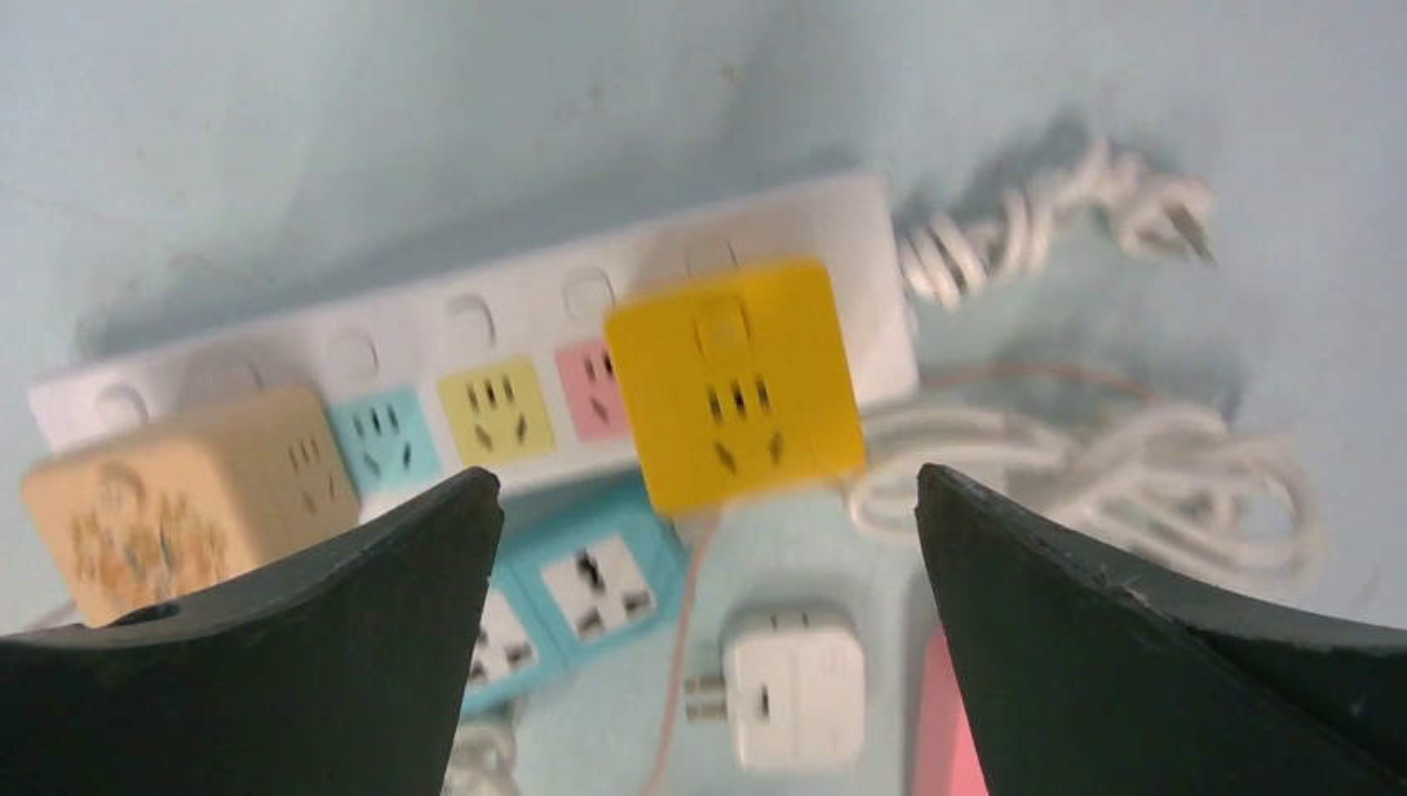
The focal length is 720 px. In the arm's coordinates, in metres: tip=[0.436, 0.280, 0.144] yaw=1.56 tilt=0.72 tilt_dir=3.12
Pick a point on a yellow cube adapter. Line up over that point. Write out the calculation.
Yellow cube adapter: at (725, 347)
Spot straight below the gripper: (707, 442)
Gap right in the image ≈ 0.005 m
Gap up in the image ≈ 0.025 m
Image right, in the arm's axes = (cos(yaw), sin(yaw)) = (cos(1.56), sin(1.56)) = (0.011, 1.000)
Image up, in the arm's axes = (-sin(yaw), cos(yaw)) = (-1.000, 0.011)
Move = gap right × image right + gap up × image up = 0.005 × (0.011, 1.000) + 0.025 × (-1.000, 0.011) = (-0.025, 0.005) m
New position = tip + move = (0.436, 0.280) + (-0.025, 0.005) = (0.411, 0.285) m
Length of the move = √((-0.025)² + 0.005²) = 0.025 m
Already lined up (within 0.02 m)? 0.025 ≥ 0.02, so no
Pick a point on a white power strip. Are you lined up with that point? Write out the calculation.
White power strip: at (477, 339)
Spot straight below the gripper: (707, 442)
Gap right in the image ≈ -0.077 m
Gap up in the image ≈ 0.023 m
Image right, in the arm's axes = (cos(yaw), sin(yaw)) = (cos(1.56), sin(1.56)) = (0.011, 1.000)
Image up, in the arm's axes = (-sin(yaw), cos(yaw)) = (-1.000, 0.011)
Move = gap right × image right + gap up × image up = -0.077 × (0.011, 1.000) + 0.023 × (-1.000, 0.011) = (-0.024, -0.077) m
New position = tip + move = (0.436, 0.280) + (-0.024, -0.077) = (0.412, 0.203) m
Length of the move = √((-0.024)² + (-0.077)²) = 0.081 m
Lined up (within 0.02 m)? 0.081 ≥ 0.02, so no
